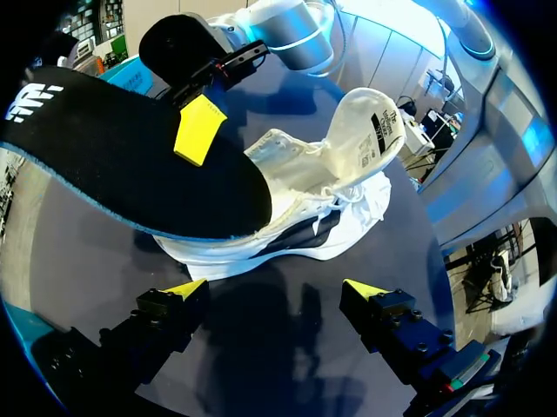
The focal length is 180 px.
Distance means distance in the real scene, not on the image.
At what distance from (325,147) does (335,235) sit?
0.305 ft

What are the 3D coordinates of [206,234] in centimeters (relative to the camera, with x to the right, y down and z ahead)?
(-3.5, 1.1, 8.7)

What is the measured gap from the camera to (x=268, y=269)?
20.5 centimetres

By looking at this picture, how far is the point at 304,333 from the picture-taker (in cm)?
17.3

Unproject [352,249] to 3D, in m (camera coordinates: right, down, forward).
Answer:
(0.101, 0.049, 0.226)

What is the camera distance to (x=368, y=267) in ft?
0.712

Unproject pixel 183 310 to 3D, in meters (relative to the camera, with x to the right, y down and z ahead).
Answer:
(-0.041, 0.043, 0.065)

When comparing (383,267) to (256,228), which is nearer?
(256,228)

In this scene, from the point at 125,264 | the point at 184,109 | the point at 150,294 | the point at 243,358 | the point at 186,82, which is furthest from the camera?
the point at 125,264

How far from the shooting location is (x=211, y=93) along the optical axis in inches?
3.88

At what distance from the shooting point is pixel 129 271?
175mm

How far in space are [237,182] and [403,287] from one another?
0.856 feet

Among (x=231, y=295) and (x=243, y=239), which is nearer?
(x=243, y=239)

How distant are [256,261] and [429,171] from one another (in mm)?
1189

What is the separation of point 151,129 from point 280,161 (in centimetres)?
11.7

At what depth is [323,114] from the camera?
37.4 centimetres

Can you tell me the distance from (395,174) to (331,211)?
0.824 feet

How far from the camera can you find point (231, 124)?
0.320 metres

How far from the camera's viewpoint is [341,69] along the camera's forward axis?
4.932 feet

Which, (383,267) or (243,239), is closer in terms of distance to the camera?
(243,239)

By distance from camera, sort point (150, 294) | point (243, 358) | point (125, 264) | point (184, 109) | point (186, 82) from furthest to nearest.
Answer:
point (125, 264) > point (243, 358) > point (186, 82) > point (184, 109) > point (150, 294)

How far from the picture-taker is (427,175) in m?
0.828
